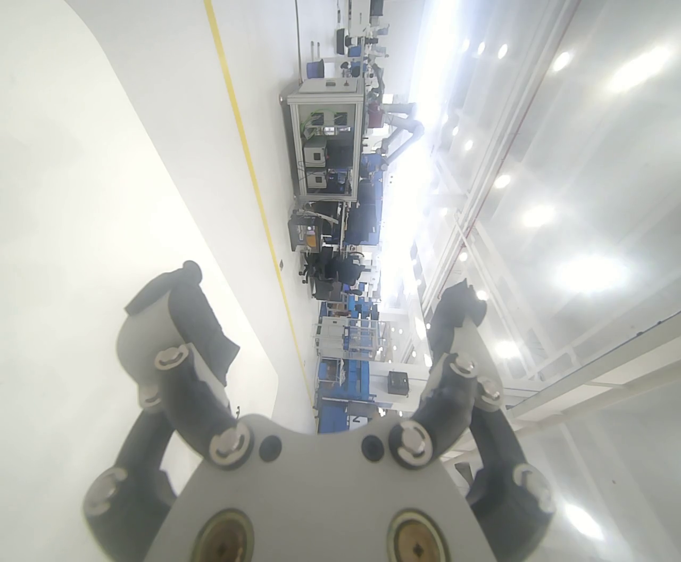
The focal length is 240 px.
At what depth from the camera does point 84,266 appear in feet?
0.765

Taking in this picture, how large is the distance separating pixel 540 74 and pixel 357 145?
477.8 cm

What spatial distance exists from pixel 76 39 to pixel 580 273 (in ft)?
18.937

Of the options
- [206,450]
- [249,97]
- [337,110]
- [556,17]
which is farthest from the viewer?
[556,17]

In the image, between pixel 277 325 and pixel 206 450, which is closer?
pixel 206 450

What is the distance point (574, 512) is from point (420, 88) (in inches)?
355.64

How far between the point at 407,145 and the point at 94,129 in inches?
141.67

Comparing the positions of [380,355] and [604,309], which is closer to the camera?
[604,309]

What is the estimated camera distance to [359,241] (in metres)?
3.824

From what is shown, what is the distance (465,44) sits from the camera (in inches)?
228.28

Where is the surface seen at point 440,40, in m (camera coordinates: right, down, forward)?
(2.765, -5.815, 5.789)

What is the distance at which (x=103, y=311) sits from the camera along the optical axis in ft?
0.832

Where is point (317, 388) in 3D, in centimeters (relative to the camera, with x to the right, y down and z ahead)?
(-23.6, 267.0, 579.8)

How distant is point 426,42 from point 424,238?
4.812 m

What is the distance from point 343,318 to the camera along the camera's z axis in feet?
19.857

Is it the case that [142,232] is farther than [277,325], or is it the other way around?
[277,325]

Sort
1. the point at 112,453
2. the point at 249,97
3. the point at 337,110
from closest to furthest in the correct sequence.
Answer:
the point at 112,453 → the point at 249,97 → the point at 337,110

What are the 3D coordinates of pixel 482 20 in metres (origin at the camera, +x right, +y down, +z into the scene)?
(3.614, -6.033, 5.534)

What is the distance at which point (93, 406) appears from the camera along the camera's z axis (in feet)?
0.810

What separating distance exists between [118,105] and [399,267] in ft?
24.131

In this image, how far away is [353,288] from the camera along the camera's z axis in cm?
543.2

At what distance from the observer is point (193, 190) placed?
53.51 inches

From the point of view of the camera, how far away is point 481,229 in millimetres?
6163
